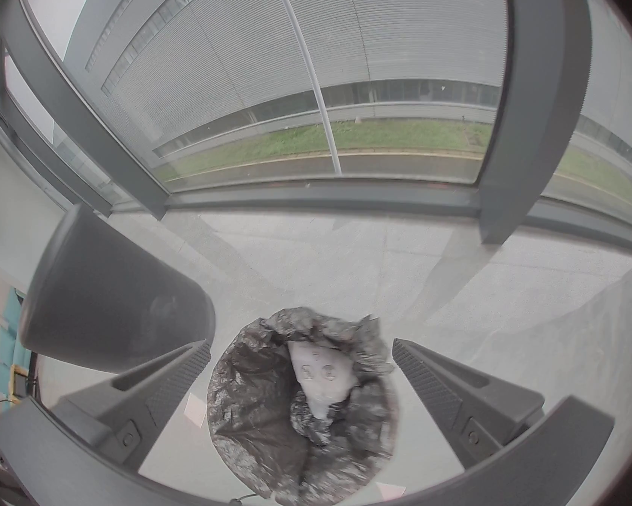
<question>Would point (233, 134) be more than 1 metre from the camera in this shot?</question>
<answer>no</answer>
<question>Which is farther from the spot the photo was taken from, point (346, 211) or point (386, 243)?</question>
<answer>point (346, 211)</answer>
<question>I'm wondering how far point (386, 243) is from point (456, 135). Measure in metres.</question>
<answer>0.325</answer>
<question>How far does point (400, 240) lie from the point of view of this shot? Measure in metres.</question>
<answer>0.500</answer>
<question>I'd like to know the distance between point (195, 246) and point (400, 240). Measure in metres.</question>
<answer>0.744</answer>
